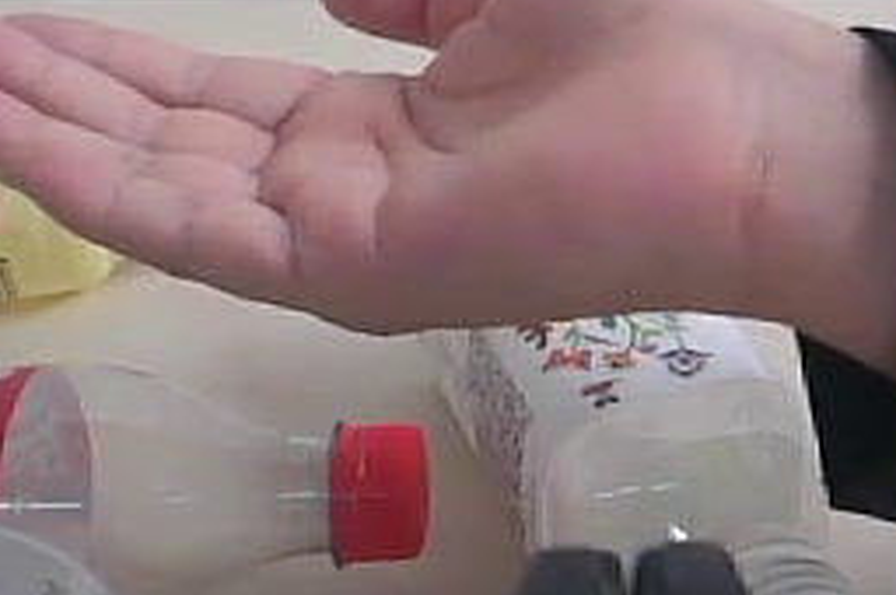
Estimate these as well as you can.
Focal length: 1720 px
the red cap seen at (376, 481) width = 2.0 cm
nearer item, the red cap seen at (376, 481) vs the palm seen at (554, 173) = The palm
